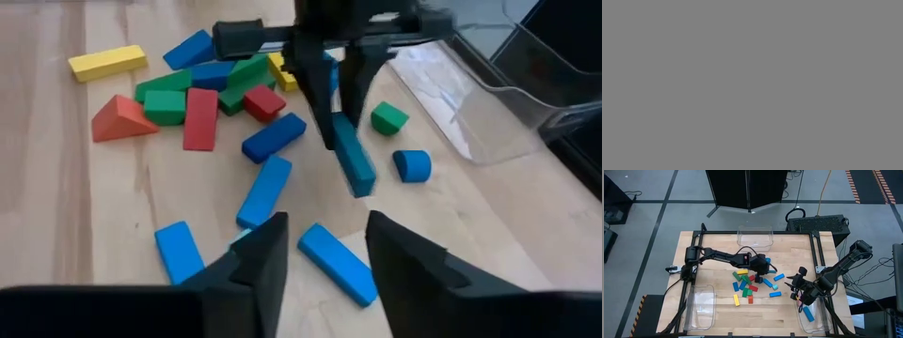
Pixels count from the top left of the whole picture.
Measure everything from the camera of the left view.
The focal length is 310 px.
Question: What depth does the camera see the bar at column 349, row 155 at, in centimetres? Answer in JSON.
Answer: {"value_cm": 22.3}

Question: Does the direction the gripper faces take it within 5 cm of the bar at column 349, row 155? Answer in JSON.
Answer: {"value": true}

